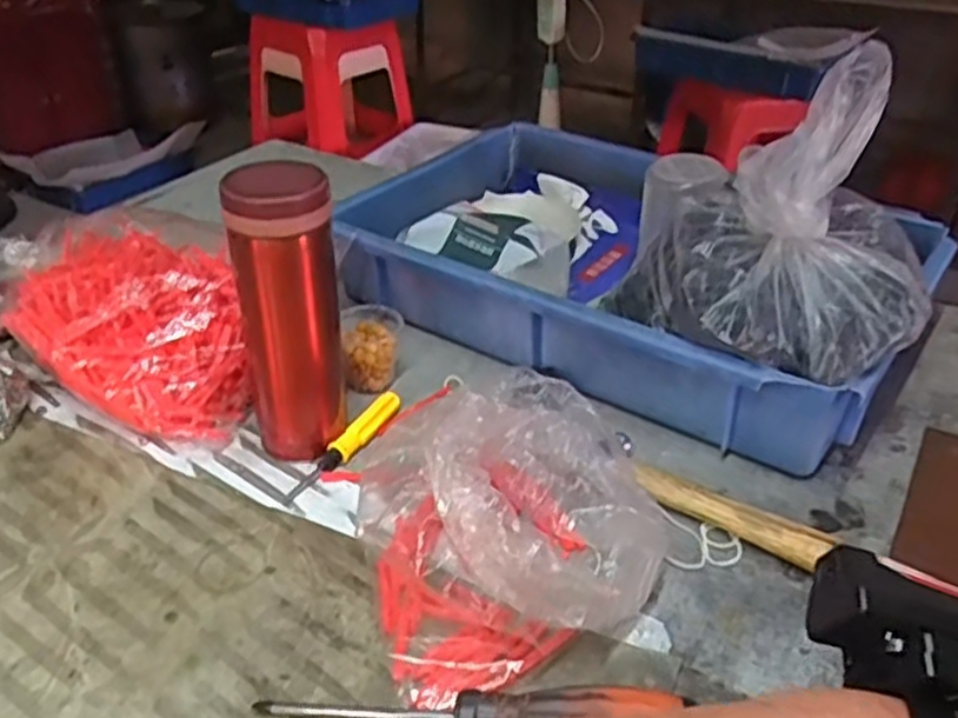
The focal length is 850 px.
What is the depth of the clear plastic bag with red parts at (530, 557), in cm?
45.3
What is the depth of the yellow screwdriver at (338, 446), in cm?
56.2
